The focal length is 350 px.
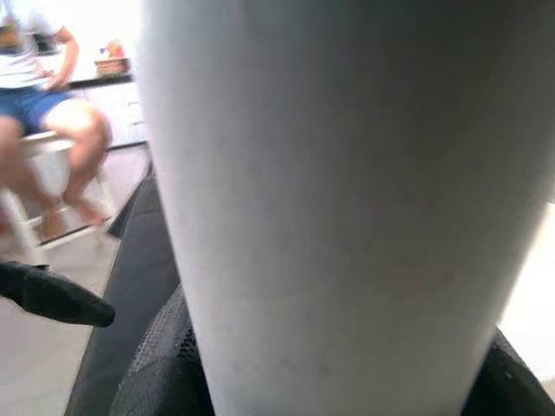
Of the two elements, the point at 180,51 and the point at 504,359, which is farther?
the point at 504,359

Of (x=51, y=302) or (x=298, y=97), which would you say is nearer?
(x=298, y=97)

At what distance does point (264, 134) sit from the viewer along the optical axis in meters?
0.043

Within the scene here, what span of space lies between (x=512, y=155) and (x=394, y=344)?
0.106 feet

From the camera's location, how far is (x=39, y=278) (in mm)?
210

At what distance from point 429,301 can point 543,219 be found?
22mm

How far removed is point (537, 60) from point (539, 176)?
0.016 metres

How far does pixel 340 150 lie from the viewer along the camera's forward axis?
1.66 inches

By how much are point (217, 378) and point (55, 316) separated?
0.175 m

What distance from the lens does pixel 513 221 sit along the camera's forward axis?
0.049 metres

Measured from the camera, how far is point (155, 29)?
0.044 meters

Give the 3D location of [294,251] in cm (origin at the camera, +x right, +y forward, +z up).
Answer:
(0.2, 4.8, -0.7)

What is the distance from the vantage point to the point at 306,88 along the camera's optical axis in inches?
1.58

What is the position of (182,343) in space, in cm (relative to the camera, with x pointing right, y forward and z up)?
(-1.7, 6.4, -2.5)

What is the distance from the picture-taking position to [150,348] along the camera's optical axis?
6.3 cm

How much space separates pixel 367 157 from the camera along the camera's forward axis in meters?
0.042

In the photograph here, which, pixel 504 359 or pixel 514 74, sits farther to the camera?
pixel 504 359

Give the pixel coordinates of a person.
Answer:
(43, 96)
